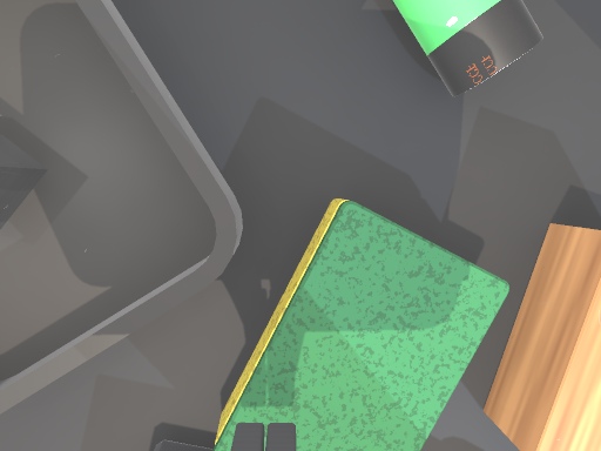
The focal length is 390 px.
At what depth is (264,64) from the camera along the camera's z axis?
0.151 m

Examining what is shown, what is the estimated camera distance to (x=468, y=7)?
124mm

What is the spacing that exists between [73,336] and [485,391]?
0.575 feet

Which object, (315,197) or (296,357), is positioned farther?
(315,197)

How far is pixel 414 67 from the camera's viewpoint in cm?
15.5

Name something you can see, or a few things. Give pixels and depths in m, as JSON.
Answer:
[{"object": "block", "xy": [554, 350], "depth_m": 0.145}, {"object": "sponge", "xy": [365, 338], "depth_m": 0.137}]

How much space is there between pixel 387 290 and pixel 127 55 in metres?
0.114

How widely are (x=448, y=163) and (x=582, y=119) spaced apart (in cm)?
6.0

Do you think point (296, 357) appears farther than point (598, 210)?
No

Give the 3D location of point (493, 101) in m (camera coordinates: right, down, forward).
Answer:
(0.079, -0.051, 0.159)

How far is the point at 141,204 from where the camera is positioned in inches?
5.92

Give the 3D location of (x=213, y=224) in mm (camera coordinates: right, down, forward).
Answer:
(-34, 0, 153)

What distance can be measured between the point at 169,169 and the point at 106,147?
25 mm

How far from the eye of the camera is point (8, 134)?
144 millimetres

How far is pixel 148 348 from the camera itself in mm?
160

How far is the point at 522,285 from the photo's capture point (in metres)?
0.169

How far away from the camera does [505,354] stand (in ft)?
0.557
